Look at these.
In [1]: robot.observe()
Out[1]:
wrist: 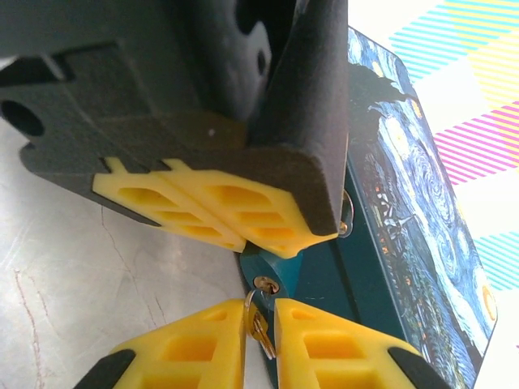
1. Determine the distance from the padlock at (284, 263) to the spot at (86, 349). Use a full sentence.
In the real scene, the padlock at (284, 263) and the spot at (86, 349) are separated by 2.9 inches, point to point.
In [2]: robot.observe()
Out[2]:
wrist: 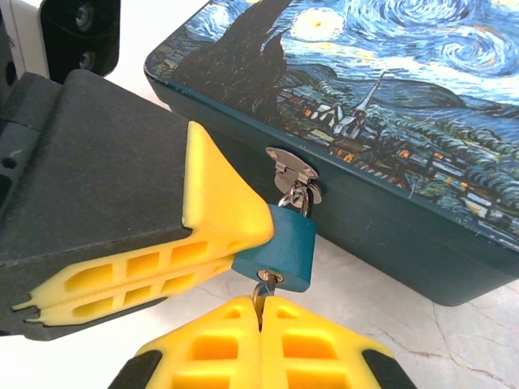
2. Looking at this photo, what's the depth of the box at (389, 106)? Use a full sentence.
Relative to the camera, the box at (389, 106) sits at a depth of 4.5 inches.
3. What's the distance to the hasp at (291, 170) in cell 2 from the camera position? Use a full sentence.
The camera sees the hasp at (291, 170) in cell 2 at a depth of 5.0 inches.
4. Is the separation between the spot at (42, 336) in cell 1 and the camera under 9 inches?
Yes
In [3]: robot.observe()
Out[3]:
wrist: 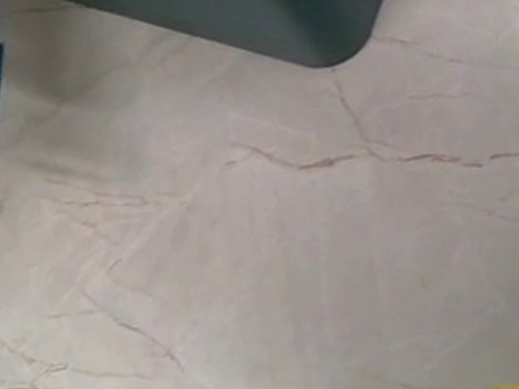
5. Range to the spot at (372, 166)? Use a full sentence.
From where the picture was taken, the spot at (372, 166) is about 6.6 inches away.
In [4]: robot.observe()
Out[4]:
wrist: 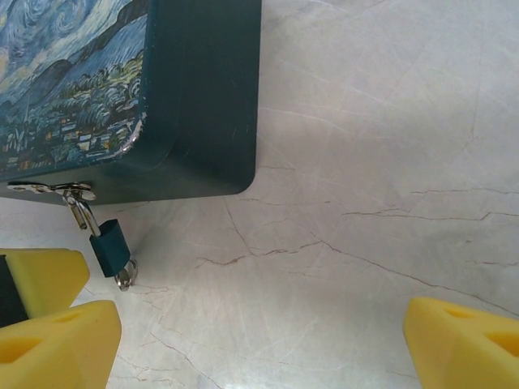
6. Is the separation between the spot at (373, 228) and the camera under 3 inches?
No
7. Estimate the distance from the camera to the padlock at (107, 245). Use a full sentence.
From where the picture was taken, the padlock at (107, 245) is about 6.6 inches away.
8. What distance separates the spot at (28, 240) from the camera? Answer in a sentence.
The distance from the camera to the spot at (28, 240) comes out to 10.3 inches.
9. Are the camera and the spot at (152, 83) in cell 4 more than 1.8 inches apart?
Yes
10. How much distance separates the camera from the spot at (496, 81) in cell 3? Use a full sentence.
The spot at (496, 81) in cell 3 sits 6.4 inches from the camera.
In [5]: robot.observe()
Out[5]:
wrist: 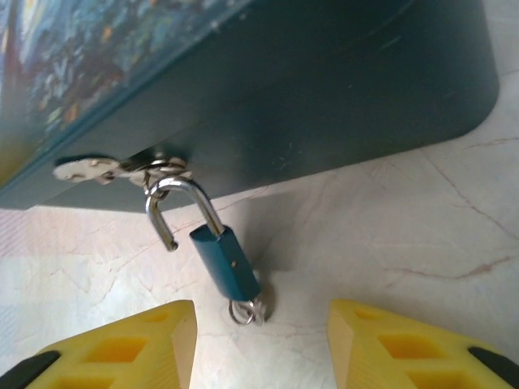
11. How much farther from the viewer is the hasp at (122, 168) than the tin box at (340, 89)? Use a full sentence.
Taking the tin box at (340, 89) as the reference, the hasp at (122, 168) is farther away by 1.1 inches.
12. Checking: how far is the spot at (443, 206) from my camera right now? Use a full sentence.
The distance between the lens and the spot at (443, 206) is 3.3 inches.
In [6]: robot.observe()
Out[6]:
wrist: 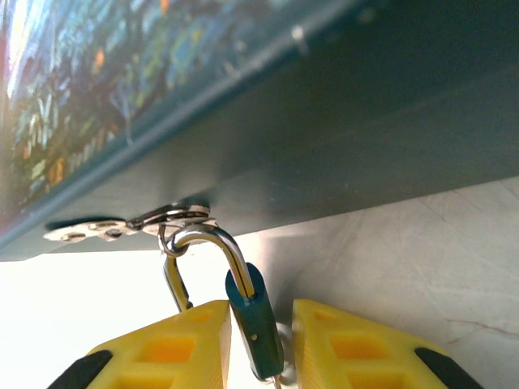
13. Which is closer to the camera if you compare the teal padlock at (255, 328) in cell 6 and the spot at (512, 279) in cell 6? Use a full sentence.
Weighing the teal padlock at (255, 328) in cell 6 against the spot at (512, 279) in cell 6 for camera distance, the nearer is the spot at (512, 279) in cell 6.
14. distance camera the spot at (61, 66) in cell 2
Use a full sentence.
The spot at (61, 66) in cell 2 has a depth from the camera of 4.6 inches.
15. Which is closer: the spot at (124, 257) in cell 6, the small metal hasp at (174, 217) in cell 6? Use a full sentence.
Out of the spot at (124, 257) in cell 6 and the small metal hasp at (174, 217) in cell 6, closest to the camera is the small metal hasp at (174, 217) in cell 6.
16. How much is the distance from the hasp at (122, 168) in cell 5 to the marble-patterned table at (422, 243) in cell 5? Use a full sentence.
The distance from the hasp at (122, 168) in cell 5 to the marble-patterned table at (422, 243) in cell 5 is 3.3 inches.
